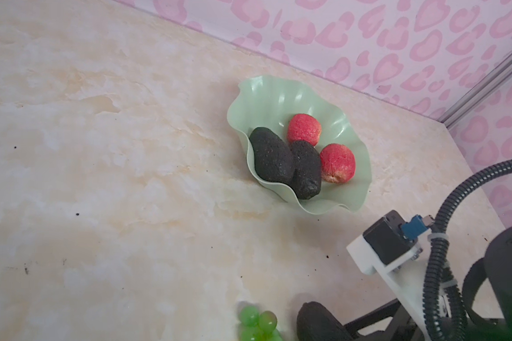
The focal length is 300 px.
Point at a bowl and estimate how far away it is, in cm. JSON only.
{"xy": [270, 100], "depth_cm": 45.9}
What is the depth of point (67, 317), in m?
0.247
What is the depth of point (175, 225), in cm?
33.0
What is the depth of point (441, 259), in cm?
19.8
